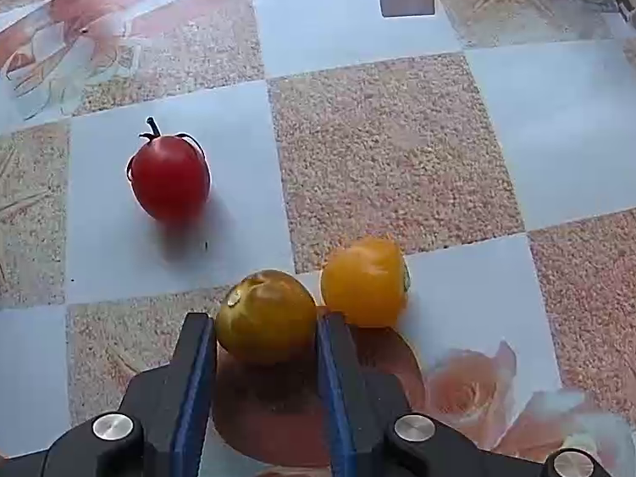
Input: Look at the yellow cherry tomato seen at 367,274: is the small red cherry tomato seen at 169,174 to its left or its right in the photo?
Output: left
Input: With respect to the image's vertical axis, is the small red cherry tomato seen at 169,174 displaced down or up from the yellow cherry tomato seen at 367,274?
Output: up
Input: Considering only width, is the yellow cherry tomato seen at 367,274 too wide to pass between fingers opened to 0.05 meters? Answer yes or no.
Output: no
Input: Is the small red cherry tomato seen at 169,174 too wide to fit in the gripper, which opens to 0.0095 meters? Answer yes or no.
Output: yes
